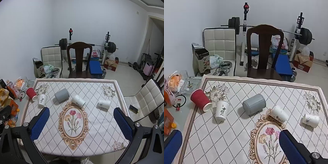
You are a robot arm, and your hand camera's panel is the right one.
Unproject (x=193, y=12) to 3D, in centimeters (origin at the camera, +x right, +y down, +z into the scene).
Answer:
(-50.7, -75.2, 97.9)

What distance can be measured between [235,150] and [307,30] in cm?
222.4

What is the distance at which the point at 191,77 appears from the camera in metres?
0.787

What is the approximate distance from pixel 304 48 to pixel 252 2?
51.26 inches

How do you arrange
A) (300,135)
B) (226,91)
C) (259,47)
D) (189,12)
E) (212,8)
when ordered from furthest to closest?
1. (212,8)
2. (259,47)
3. (189,12)
4. (226,91)
5. (300,135)

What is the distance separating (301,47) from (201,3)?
1.924m

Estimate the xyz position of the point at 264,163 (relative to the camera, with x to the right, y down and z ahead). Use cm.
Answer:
(10.0, 36.6, 43.8)

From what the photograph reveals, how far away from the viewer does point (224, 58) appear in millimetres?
1523

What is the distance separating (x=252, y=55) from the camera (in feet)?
8.105

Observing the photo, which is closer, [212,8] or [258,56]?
[212,8]

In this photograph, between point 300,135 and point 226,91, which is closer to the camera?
point 300,135

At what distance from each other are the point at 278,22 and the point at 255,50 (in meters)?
0.790

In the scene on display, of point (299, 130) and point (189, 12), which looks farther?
point (189, 12)

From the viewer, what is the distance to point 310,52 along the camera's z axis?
2344mm

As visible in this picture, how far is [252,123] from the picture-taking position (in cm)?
58.8

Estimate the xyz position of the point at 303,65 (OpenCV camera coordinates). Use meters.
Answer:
(1.181, -0.371, 2.201)

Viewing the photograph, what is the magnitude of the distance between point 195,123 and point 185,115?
3.33 inches

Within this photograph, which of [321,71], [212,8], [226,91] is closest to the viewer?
[226,91]

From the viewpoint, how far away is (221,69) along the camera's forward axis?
4.487 feet

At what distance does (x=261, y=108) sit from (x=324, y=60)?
2966 mm

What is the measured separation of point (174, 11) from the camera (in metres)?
0.674

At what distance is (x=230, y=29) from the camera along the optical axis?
132.5 centimetres

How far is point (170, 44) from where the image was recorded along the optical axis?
72.1cm
